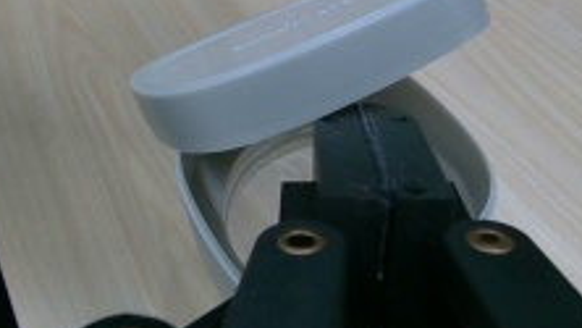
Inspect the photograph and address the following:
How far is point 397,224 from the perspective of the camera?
0.080 meters

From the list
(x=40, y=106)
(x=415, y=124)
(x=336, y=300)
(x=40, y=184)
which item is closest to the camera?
(x=336, y=300)

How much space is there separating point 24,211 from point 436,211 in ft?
0.756

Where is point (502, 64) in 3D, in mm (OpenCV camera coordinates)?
(115, -54, 302)

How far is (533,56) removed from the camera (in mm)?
304

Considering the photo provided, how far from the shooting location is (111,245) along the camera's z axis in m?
0.251

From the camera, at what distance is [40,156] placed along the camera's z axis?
0.280 m

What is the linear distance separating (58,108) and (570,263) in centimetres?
25.4

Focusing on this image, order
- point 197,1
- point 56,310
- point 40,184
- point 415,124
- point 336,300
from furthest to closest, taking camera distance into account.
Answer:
point 197,1 → point 40,184 → point 56,310 → point 415,124 → point 336,300

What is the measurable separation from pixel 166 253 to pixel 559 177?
7.12 inches

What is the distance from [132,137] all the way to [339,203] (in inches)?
8.66

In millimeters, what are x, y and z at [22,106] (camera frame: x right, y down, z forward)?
(-139, -30, 298)

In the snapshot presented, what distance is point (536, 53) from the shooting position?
12.00 inches

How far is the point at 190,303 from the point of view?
0.772 ft

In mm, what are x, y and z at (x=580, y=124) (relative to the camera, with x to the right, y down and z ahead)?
(145, -20, 278)

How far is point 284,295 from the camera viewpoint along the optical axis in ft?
0.214

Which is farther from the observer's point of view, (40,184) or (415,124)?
(40,184)

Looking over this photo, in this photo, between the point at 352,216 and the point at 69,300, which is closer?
the point at 352,216

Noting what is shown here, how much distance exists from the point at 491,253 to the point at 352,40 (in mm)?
43

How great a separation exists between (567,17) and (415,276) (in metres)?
0.297

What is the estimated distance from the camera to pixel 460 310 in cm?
6.8

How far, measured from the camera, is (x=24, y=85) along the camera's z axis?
1.002ft

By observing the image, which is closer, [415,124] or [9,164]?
[415,124]
